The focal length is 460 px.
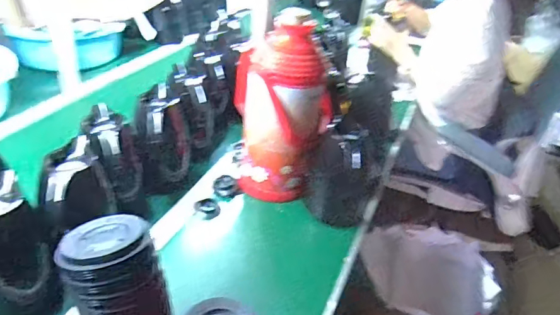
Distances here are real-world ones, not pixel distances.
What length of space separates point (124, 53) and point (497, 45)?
121.8 cm

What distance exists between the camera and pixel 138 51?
5.416 feet

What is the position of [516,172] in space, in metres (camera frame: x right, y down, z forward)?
(0.692, 0.045, 1.355)

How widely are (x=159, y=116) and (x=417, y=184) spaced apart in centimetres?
98.6

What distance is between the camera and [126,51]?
162.3 cm

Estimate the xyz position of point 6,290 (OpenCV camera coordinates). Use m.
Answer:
(-0.390, 0.189, 0.661)

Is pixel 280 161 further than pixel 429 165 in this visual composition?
No

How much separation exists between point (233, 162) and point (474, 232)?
120.3 centimetres

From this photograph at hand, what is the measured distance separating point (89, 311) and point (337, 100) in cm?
76.4

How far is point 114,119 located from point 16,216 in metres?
0.284

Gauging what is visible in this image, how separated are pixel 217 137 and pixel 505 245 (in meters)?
1.295

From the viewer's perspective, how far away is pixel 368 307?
1.243m

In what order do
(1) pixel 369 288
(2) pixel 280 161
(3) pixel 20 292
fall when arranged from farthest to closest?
(1) pixel 369 288 → (2) pixel 280 161 → (3) pixel 20 292

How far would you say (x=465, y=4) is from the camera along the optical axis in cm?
149.1

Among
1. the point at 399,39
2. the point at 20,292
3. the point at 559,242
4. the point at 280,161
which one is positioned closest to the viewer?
the point at 20,292

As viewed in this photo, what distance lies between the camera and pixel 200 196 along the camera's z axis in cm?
100.8

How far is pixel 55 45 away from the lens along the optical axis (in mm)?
1309

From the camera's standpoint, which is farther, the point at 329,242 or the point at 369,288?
the point at 369,288

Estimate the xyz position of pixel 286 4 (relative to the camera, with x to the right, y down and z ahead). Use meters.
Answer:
(0.037, -0.865, 2.613)

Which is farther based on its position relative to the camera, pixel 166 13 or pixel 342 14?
pixel 342 14

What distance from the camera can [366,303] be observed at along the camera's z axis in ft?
4.091

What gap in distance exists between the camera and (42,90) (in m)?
1.396

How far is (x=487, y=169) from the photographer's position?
140.3cm
